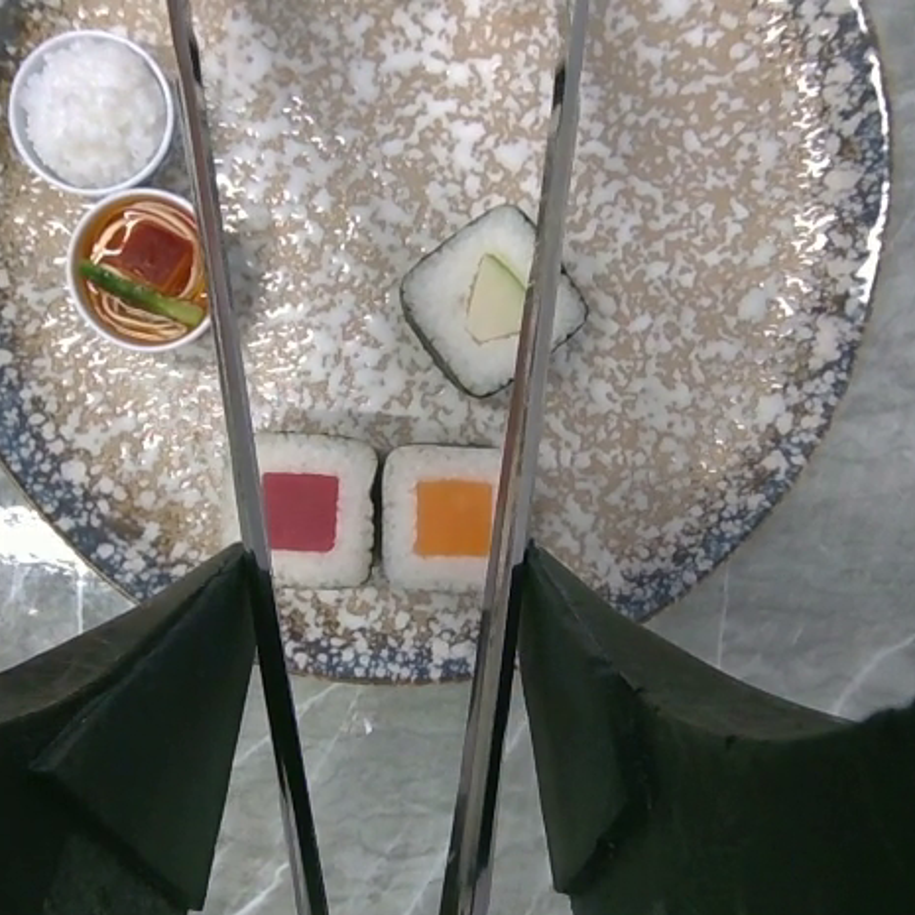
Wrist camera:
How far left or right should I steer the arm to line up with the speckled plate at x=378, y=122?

6 mm left.

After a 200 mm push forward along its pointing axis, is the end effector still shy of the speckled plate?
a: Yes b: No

b

